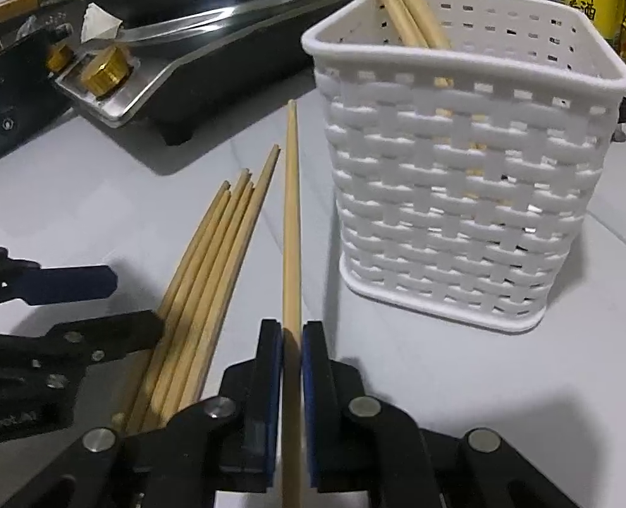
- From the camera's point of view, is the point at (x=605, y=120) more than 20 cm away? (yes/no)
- No.
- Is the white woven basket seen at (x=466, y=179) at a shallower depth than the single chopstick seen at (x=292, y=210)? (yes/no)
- Yes.
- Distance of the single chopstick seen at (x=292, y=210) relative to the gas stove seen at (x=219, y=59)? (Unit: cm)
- 16.4 cm.
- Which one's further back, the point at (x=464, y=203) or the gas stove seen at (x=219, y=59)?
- The gas stove seen at (x=219, y=59).
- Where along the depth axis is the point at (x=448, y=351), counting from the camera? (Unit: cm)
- 15.6 cm.
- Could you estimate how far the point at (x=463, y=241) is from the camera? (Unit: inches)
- 5.1 in.
